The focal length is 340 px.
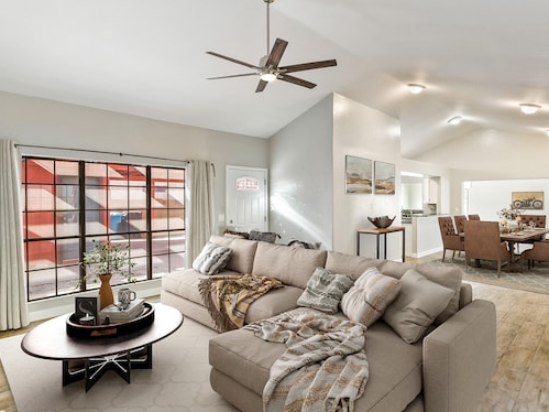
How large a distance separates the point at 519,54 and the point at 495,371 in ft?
9.28

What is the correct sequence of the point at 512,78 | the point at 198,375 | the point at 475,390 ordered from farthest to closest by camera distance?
1. the point at 512,78
2. the point at 198,375
3. the point at 475,390

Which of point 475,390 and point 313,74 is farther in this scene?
point 313,74

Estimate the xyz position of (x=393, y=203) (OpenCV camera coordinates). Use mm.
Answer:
(2523, -65, 7079)

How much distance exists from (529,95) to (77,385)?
5.95 m

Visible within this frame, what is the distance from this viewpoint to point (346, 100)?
567 cm

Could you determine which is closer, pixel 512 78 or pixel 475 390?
pixel 475 390

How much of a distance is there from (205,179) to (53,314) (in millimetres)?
2724

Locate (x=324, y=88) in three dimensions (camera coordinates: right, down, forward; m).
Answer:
(0.77, -1.82, 5.18)

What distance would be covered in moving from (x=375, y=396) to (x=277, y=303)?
56.7 inches

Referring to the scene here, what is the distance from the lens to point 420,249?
8427 mm

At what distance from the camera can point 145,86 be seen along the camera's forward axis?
4.25 m

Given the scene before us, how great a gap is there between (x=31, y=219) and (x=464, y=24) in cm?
520

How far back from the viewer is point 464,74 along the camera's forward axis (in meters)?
4.14

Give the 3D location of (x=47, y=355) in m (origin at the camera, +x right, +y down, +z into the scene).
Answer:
(-1.50, 0.99, 2.27)

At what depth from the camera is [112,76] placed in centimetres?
392

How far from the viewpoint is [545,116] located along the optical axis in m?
5.51

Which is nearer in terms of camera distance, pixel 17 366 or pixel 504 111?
pixel 17 366

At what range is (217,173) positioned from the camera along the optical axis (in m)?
5.79

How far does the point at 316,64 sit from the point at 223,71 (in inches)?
69.2

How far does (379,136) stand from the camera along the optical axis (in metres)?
6.48

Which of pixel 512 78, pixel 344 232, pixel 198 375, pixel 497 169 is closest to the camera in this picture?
pixel 198 375

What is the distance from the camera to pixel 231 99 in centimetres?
495
